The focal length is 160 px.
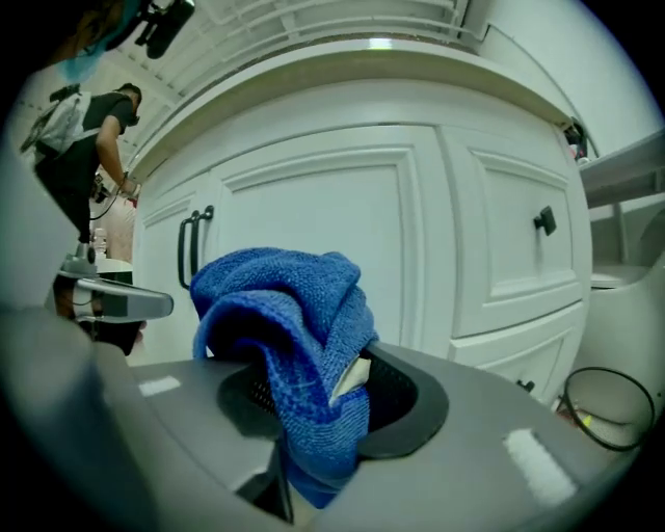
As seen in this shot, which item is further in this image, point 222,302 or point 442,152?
point 442,152

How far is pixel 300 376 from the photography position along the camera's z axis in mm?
64

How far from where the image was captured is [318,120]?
143mm

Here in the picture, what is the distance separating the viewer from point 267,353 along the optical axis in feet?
0.215

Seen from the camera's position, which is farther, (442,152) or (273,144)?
(273,144)

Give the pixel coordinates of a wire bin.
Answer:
[612, 404]

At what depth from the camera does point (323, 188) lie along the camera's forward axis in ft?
0.487

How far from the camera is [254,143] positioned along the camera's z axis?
15.8 centimetres

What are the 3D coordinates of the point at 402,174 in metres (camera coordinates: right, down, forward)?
(0.065, -0.086, 0.132)

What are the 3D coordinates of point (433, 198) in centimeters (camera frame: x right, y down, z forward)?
(9.2, -6.1, 12.6)

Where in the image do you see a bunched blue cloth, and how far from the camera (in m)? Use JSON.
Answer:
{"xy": [296, 344], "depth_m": 0.064}

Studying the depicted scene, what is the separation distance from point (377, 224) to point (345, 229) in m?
0.030

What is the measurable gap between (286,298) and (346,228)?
0.095m

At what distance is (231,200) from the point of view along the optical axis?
16.8 centimetres

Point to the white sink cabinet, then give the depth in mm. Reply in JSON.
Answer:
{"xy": [333, 229], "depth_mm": 148}

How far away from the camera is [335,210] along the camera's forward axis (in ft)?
0.482

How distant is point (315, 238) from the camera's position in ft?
0.495

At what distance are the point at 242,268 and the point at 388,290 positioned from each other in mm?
119

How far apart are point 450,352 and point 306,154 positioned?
25.5cm

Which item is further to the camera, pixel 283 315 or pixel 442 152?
pixel 442 152
